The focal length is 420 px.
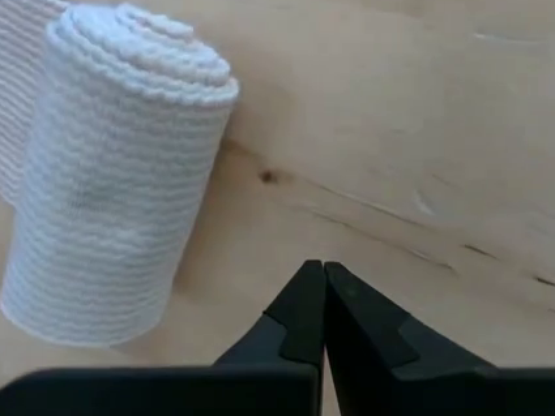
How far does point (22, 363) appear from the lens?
0.185 meters

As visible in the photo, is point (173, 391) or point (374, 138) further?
point (374, 138)

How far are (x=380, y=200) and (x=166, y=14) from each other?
7.8cm

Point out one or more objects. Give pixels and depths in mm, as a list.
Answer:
- thick roll (99,192): 107 mm

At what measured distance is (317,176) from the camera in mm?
114

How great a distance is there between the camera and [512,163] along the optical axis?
0.096m

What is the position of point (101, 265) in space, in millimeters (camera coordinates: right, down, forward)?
(-48, 16, 116)

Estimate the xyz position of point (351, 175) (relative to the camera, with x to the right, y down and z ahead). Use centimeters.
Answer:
(1.9, -0.9, 11.0)

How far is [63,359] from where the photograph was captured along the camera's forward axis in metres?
0.175

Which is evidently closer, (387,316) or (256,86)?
(387,316)

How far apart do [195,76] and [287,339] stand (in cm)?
6.6

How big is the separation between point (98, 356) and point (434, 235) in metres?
0.136

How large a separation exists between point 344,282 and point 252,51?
6.4 centimetres

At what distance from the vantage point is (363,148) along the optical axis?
0.352 ft

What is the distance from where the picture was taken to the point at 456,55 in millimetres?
94

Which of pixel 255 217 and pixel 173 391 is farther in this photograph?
pixel 255 217

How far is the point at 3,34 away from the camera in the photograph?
140 mm

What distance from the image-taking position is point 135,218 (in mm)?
112
